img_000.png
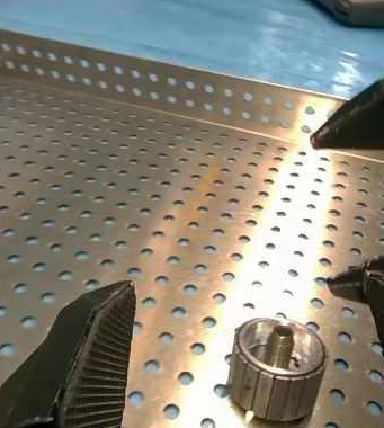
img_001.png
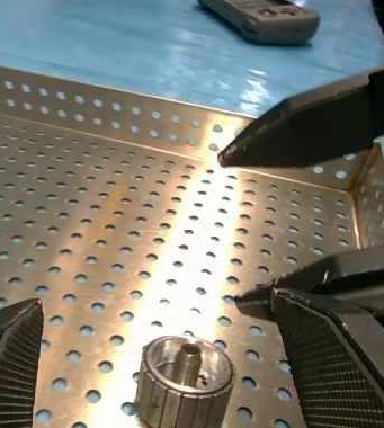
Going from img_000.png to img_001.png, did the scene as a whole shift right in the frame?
no
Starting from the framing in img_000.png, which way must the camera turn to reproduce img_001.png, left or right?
right
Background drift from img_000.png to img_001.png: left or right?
left
